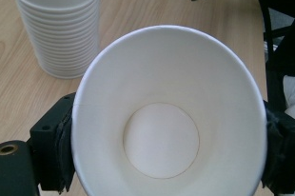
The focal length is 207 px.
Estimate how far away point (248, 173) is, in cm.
7.4
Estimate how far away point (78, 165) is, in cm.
7.3
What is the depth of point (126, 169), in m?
0.097
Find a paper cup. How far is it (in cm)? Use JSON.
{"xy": [168, 125], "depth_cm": 12.1}
